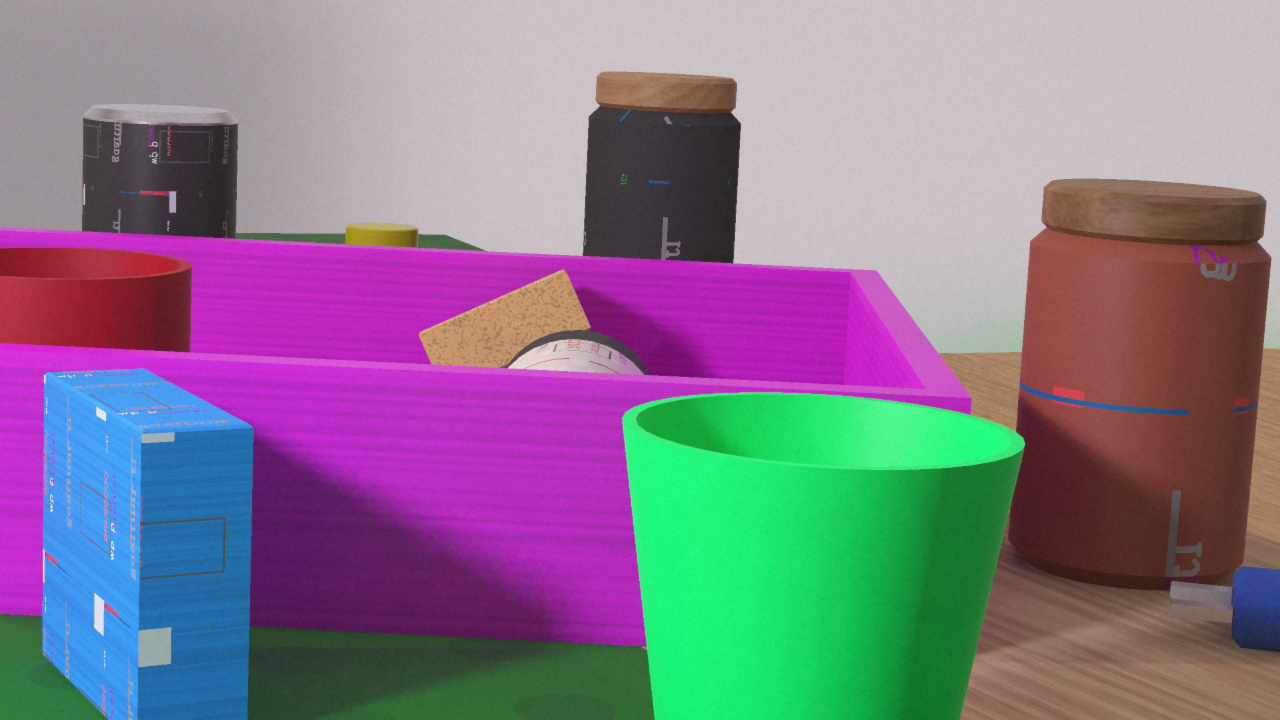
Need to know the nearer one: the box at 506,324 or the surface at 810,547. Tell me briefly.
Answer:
The surface at 810,547 is nearer.
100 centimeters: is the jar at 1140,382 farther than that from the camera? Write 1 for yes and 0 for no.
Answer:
0
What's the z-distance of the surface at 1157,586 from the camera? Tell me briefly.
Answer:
72.3 centimeters.
